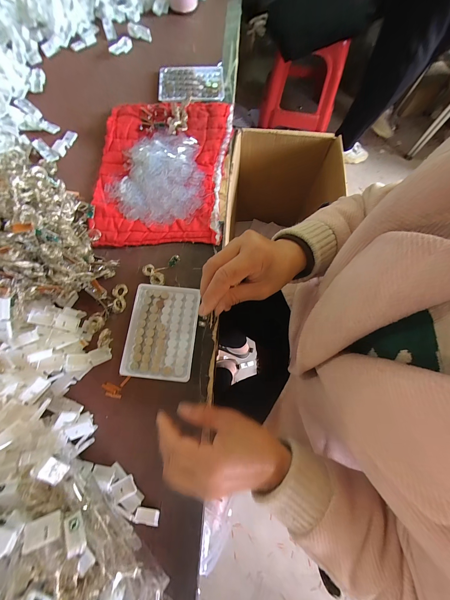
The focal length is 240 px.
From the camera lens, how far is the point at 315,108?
1578mm

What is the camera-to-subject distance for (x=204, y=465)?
211mm

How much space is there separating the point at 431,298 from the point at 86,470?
0.39 meters

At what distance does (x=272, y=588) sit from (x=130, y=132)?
144.5cm

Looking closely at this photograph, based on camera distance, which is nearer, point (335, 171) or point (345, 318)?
point (345, 318)

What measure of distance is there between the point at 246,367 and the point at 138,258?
0.77 m

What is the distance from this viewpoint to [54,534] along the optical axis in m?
0.20

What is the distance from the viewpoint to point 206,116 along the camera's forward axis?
455 mm

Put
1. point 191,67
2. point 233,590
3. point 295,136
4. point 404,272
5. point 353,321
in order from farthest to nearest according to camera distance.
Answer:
point 233,590
point 295,136
point 191,67
point 353,321
point 404,272

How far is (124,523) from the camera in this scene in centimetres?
26.1

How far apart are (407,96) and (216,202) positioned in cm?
162.8

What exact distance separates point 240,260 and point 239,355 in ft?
2.21

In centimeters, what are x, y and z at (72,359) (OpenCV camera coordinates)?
(-19.5, 7.6, 30.1)

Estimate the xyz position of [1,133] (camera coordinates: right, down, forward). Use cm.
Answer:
(-41.2, -30.7, 43.6)

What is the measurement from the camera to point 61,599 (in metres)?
0.20

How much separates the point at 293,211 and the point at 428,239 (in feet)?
3.22

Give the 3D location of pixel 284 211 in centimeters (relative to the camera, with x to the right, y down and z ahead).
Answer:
(27.2, -40.6, 107.9)

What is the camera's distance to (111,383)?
324 millimetres

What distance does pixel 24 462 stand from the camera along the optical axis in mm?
252

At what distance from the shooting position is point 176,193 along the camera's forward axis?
0.40 meters

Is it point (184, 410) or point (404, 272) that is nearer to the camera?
point (404, 272)

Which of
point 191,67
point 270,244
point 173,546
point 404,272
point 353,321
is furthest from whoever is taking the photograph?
point 191,67

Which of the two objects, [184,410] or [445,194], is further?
[184,410]
